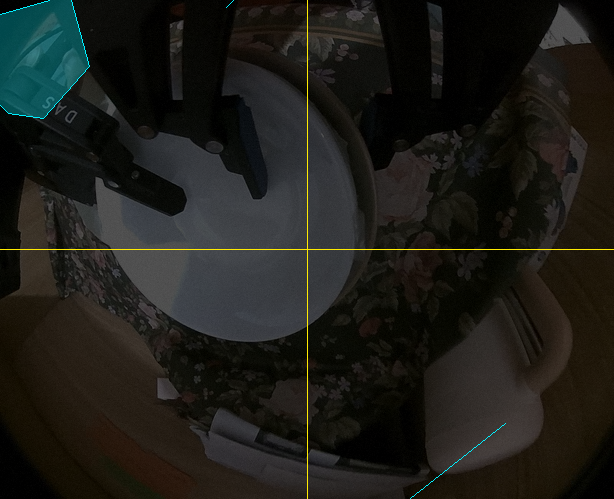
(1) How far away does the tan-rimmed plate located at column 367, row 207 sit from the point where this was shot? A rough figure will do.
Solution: Its depth is about 9 centimeters.
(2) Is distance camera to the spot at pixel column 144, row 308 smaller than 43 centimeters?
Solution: yes
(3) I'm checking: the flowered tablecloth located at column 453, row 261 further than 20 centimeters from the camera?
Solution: no
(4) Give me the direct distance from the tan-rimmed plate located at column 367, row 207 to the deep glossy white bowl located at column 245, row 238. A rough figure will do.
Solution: That's roughly 8 centimeters.
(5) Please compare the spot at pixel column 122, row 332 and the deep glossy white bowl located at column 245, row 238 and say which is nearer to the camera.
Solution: Looks like the deep glossy white bowl located at column 245, row 238.
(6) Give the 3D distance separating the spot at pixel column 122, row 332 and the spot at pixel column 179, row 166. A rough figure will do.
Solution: Around 45 centimeters.
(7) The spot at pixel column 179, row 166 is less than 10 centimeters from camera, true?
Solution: no
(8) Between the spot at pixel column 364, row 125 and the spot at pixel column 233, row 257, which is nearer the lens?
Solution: The spot at pixel column 364, row 125 is nearer.
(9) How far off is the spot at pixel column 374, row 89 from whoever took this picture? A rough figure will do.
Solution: 11 centimeters, roughly.
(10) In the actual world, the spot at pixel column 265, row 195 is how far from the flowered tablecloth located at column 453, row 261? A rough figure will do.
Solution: Around 13 centimeters, point to point.
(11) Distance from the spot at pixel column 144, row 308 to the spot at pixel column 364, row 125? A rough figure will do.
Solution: Around 39 centimeters.
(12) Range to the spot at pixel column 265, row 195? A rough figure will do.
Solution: It's about 13 centimeters away.
